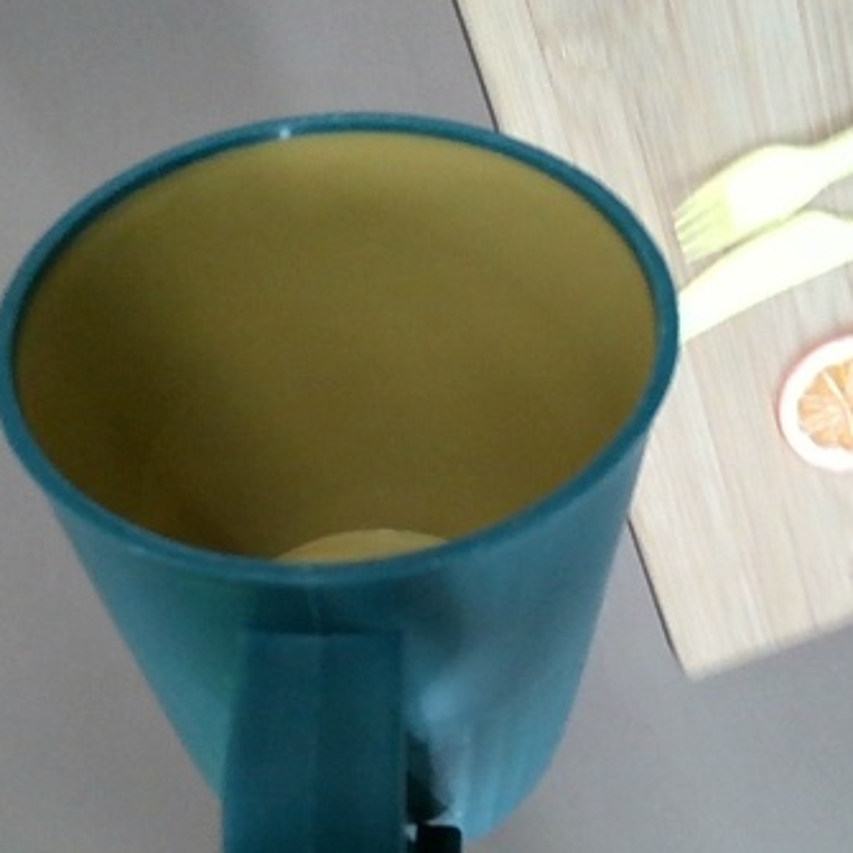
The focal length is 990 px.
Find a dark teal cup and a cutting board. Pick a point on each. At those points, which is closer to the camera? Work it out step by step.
Dark teal cup: pixel (334, 370), depth ≈ 16.3 cm
Cutting board: pixel (645, 52), depth ≈ 34.5 cm
Comparison: 16.3 < 34.5
Closer: dark teal cup
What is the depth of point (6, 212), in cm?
36.8
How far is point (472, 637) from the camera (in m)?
0.11
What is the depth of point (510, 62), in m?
0.34
